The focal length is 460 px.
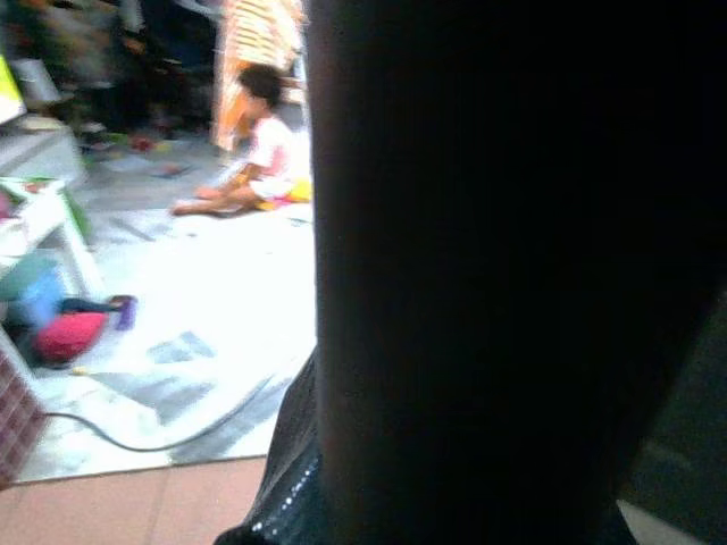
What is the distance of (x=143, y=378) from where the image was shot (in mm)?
1222

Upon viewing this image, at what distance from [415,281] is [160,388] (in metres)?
1.29

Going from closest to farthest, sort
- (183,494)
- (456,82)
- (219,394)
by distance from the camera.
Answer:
(456,82) → (183,494) → (219,394)

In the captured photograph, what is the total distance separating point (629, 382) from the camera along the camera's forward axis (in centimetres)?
6.4

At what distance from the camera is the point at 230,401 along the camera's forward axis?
45.29 inches

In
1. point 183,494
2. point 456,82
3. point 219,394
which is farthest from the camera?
point 219,394

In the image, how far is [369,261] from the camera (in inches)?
2.46

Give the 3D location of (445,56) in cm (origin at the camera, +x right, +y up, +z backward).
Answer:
(0.9, 2.4, -5.2)

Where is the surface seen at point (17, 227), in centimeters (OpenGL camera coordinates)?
(-84.1, 8.9, -112.4)

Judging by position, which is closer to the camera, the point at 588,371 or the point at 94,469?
the point at 588,371

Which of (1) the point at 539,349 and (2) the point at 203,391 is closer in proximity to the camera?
(1) the point at 539,349

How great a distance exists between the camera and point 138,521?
0.91 m

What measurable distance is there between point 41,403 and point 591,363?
141.4cm

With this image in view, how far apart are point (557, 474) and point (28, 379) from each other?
51.42 inches

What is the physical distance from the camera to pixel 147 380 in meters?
1.21

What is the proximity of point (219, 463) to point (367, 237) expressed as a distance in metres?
1.09

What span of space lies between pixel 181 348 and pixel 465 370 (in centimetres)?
138.4

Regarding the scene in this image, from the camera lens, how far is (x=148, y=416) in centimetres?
111.8

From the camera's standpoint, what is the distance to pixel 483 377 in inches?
2.48

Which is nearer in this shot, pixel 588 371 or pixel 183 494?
pixel 588 371

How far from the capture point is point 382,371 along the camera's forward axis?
0.07 m

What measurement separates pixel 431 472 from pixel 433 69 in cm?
5.6

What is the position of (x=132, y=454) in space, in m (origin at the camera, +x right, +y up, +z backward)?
(-0.516, -0.425, -1.029)
